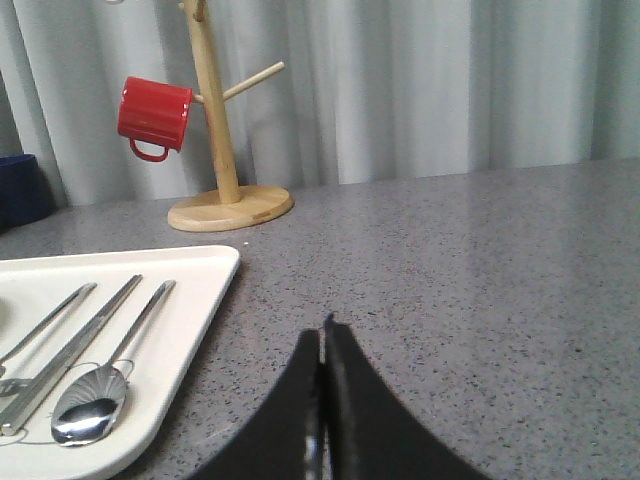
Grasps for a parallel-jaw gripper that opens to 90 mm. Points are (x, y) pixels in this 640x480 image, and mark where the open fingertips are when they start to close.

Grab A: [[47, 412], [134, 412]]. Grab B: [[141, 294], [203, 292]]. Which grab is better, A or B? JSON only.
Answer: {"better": "A", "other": "off_balance"}

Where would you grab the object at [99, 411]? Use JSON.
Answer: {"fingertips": [[108, 349], [149, 347]]}

